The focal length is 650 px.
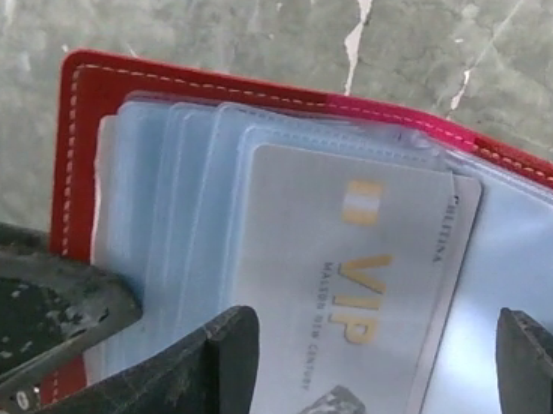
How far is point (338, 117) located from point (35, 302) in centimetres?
8.1

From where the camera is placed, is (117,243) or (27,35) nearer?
(117,243)

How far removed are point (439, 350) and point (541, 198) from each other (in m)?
0.05

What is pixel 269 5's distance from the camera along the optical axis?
0.21 m

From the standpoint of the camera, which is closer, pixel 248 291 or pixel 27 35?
pixel 248 291

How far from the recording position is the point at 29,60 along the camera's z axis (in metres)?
0.32

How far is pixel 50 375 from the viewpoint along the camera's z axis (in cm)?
17.3

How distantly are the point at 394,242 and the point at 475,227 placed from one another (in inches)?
0.79

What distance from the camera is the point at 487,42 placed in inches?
6.15

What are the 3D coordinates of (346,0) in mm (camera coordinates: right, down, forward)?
(20, -58, 186)

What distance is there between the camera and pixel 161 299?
0.534 feet

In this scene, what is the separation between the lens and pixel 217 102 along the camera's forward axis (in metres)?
0.15

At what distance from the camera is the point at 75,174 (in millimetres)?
156

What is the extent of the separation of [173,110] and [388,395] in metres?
0.09

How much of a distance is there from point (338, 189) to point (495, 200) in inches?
1.46

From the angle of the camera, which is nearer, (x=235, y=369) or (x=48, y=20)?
(x=235, y=369)

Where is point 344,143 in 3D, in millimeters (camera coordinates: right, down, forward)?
(16, -14, 146)

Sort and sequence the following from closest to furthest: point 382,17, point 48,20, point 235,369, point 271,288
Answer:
point 235,369, point 271,288, point 382,17, point 48,20

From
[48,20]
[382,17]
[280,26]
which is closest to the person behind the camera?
[382,17]

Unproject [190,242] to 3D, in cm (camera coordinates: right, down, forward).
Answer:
(-1.9, 0.8, 15.6)

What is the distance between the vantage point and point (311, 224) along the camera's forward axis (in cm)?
14.9

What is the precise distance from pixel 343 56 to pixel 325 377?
3.56 inches

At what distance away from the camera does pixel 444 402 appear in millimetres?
170
